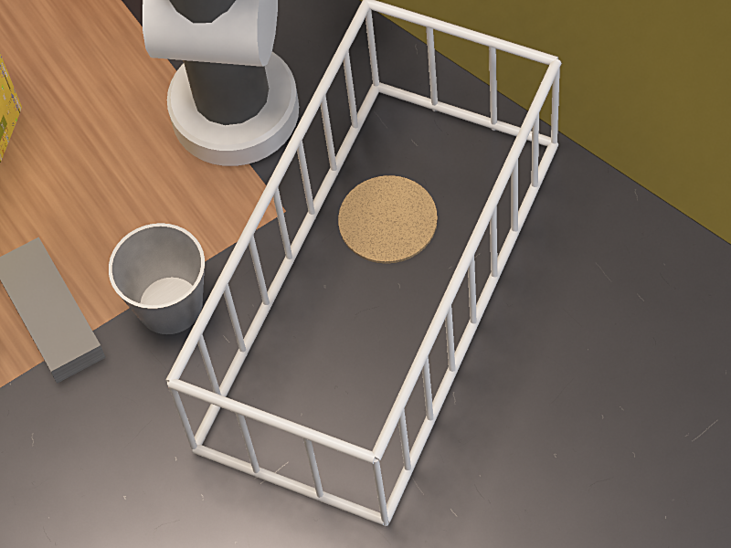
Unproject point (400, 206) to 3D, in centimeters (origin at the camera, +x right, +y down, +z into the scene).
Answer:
(3.2, -6.2, 180.4)

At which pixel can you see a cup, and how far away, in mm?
(160, 276), 1782 mm

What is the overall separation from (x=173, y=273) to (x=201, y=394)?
0.233 m

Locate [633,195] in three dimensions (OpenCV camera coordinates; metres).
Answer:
(0.245, -0.072, 1.798)

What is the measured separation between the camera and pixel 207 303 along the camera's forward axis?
161.2cm

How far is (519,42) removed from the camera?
277.1cm

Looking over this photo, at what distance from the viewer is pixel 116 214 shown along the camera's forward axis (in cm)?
182.6

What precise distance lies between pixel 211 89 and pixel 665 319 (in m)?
0.456

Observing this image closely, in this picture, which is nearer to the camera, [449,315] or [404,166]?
[449,315]

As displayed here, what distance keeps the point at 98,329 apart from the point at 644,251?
1.632 feet

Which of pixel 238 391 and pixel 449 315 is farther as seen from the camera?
pixel 238 391

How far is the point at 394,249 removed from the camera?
70.21 inches

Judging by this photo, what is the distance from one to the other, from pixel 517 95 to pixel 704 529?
118.4 centimetres

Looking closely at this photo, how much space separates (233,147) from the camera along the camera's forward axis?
1.813 m

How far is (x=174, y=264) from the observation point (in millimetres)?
1769

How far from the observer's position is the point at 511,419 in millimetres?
1700

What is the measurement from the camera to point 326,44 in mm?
1901
